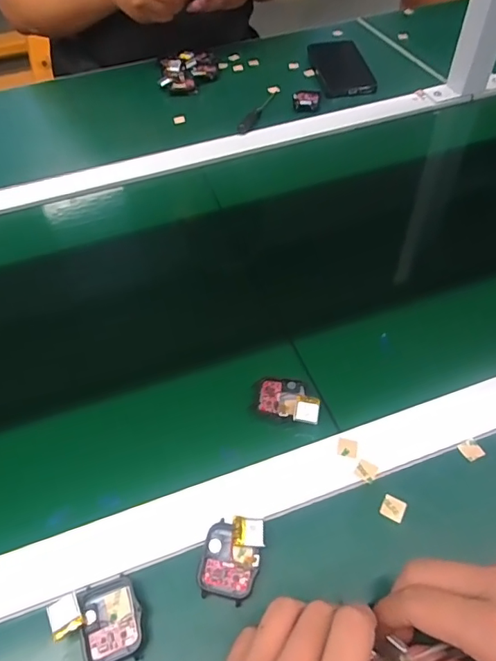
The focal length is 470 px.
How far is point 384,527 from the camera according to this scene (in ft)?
1.09

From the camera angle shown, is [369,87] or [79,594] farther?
[369,87]

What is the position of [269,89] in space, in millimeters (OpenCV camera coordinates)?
(33, -375, 737)

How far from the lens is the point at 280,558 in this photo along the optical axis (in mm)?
320

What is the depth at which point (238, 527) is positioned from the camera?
317 mm

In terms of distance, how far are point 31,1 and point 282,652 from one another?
99.6 cm

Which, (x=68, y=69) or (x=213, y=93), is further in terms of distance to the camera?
(x=68, y=69)

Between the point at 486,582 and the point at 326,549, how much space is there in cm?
11.3

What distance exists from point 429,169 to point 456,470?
0.63 metres

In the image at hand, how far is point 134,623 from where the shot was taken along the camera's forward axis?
0.29 metres

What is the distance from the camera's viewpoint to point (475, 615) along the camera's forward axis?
224 millimetres

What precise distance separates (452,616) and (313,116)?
0.62 meters

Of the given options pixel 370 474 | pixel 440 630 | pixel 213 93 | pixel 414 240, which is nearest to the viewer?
pixel 440 630

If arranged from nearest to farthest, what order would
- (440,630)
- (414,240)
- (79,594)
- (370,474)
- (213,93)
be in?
(440,630), (79,594), (370,474), (213,93), (414,240)

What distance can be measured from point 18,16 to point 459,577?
103.1 centimetres

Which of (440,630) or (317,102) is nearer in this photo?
(440,630)

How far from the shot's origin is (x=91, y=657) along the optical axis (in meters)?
0.29

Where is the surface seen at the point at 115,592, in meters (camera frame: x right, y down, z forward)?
(-0.087, 0.171, 0.309)

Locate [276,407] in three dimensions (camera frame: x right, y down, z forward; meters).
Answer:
(0.023, 0.062, 0.386)

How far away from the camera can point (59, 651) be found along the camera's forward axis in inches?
11.55

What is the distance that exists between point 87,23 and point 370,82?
498mm

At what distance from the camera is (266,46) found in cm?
84.4

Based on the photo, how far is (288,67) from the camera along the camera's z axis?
0.79 meters
